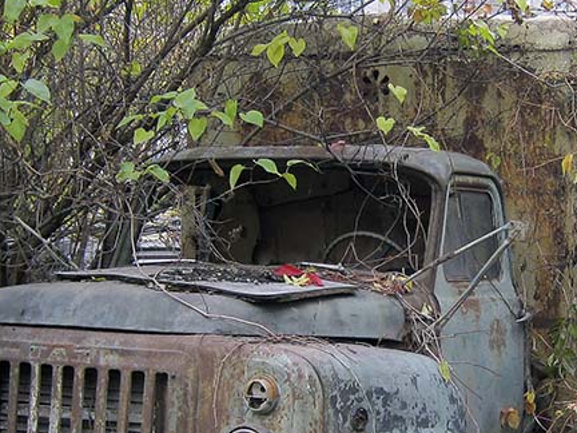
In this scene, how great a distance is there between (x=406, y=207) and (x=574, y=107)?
4.14 feet

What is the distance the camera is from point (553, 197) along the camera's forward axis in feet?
22.2

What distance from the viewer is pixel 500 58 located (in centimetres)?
686

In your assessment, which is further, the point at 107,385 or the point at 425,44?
the point at 425,44

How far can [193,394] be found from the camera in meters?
4.57

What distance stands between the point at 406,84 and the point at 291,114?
2.07 feet

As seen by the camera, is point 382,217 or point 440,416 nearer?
point 440,416

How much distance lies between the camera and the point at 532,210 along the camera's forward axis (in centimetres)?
679

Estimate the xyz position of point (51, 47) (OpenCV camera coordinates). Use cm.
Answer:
(-104, -74, 603)

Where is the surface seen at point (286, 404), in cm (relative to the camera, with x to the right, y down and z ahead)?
(-1, 62, 438)

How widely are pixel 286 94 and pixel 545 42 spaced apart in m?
1.37

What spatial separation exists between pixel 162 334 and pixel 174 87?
6.73 ft

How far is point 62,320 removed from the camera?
5.01 meters

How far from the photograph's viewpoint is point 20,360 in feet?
16.1

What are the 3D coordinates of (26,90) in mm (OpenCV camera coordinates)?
(-1085, -521, 5681)

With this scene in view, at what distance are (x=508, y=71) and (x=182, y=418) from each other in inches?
122

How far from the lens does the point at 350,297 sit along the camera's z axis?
5.35 meters

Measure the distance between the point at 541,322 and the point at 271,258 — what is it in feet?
4.59

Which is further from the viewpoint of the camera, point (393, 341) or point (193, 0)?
point (193, 0)

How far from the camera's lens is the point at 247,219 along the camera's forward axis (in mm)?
6504

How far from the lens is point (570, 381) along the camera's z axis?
21.2 ft
